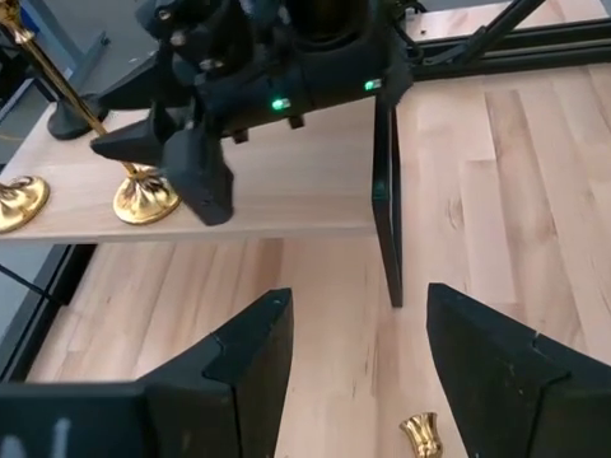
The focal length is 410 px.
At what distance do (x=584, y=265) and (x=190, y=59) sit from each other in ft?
1.299

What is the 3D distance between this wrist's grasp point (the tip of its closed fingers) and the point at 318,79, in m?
0.183

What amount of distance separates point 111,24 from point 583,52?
10.702 ft

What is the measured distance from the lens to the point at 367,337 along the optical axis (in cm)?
40.1

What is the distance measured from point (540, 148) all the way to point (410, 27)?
1.088 feet

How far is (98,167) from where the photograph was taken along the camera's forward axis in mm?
414

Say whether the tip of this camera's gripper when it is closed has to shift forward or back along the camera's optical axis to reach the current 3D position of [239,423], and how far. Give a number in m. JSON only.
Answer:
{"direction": "back", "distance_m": 0.048}

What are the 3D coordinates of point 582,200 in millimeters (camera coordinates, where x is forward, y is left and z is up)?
(430, -300, 31)

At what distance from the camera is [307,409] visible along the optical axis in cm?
37.6

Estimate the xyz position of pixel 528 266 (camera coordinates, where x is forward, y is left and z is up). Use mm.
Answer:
(402, -225, -38)

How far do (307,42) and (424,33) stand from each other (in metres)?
0.515

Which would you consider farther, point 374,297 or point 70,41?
point 70,41

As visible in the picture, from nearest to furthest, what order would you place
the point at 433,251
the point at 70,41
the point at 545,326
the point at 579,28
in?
the point at 545,326
the point at 433,251
the point at 579,28
the point at 70,41

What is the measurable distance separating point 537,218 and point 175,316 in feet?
1.351

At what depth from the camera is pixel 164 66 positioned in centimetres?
29.1

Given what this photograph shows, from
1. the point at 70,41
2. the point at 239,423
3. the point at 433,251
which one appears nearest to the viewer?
the point at 239,423

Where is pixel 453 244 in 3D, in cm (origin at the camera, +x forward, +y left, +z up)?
(43.5, -16.0, -1.7)

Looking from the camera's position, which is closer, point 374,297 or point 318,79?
point 318,79

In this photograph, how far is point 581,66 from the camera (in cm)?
54.5

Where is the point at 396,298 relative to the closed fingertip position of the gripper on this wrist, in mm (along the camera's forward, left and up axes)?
(288, -73, -47)

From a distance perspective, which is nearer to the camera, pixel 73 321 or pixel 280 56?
pixel 280 56

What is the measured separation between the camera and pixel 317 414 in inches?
14.62

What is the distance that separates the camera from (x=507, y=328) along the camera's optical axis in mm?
76

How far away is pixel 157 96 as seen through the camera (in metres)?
0.311

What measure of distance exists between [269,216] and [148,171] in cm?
11.7

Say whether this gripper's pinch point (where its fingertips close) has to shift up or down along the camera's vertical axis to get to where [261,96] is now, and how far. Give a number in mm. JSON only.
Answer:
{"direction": "up", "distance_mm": 103}

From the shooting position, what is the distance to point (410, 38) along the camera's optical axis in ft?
2.020
